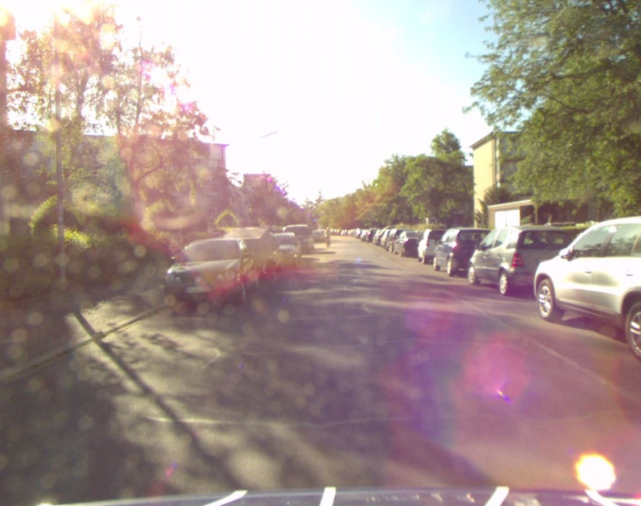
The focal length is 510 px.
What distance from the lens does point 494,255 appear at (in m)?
11.8

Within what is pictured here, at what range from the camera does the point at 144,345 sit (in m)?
7.97

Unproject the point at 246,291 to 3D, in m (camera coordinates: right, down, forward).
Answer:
(-1.64, 0.84, 11.58)

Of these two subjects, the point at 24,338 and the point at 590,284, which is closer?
the point at 590,284

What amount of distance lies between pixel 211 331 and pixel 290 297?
401 centimetres

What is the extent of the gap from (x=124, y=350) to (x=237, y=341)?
5.35ft

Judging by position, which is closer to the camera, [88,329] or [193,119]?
[88,329]

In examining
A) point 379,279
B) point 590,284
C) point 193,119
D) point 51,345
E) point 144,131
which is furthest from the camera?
point 193,119

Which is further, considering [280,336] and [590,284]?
[280,336]

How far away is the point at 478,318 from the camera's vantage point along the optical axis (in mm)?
8949

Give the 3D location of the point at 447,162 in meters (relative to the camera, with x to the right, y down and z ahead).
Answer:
(14.66, -10.40, 57.76)

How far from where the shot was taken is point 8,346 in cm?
784

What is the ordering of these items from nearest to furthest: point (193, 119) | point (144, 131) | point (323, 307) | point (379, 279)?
point (323, 307), point (379, 279), point (144, 131), point (193, 119)

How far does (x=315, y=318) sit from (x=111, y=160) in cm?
2490

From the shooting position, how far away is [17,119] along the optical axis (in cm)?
1355

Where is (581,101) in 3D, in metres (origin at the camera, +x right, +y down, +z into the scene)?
(11.21, -6.50, 21.31)

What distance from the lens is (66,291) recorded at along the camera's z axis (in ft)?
42.2

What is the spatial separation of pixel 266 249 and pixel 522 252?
8.03 m

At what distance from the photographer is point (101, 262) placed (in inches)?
576

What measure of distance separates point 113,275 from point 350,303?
8308 millimetres

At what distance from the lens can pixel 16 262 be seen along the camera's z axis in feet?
35.0

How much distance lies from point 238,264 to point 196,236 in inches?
533

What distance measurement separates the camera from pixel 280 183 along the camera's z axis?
7642 cm
